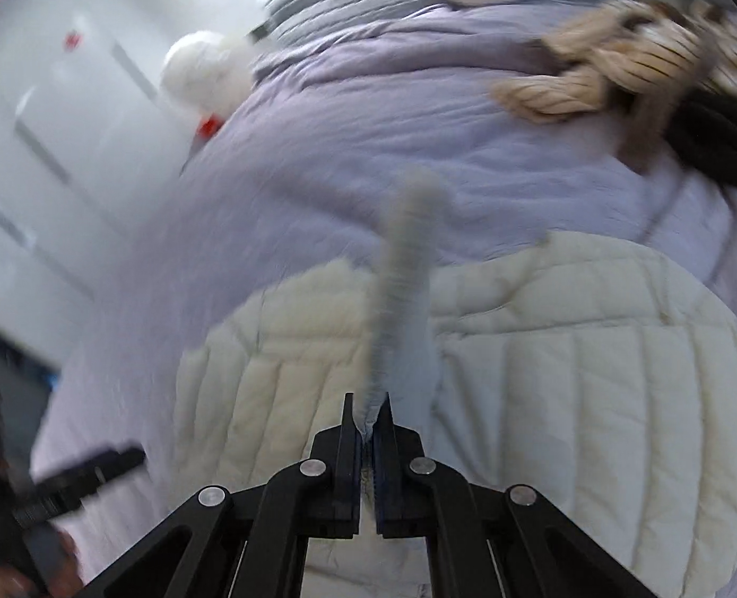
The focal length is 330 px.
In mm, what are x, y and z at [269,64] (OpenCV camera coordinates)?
(-408, -981, 1055)

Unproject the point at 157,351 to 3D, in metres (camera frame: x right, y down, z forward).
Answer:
(-0.336, 0.080, 0.437)

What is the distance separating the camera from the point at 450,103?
0.522 m

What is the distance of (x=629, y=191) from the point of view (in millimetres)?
260

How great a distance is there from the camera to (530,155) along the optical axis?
357mm

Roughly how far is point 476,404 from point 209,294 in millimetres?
414

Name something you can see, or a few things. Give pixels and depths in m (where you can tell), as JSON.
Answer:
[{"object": "white wardrobe", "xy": [26, 160]}, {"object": "jacket", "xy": [583, 373], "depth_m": 0.167}]

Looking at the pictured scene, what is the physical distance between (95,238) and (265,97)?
3.851ft

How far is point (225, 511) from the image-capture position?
0.059m

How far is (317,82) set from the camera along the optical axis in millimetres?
914

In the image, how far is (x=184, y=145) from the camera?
68.28 inches

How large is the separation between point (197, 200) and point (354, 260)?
60.4 centimetres

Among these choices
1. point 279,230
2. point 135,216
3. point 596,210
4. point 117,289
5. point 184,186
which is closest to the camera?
point 596,210

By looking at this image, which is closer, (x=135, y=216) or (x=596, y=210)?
(x=596, y=210)

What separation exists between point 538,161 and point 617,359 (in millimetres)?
286

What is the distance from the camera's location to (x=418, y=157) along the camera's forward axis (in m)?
0.438

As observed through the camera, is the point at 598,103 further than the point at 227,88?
No

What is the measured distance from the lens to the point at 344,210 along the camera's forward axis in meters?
0.418
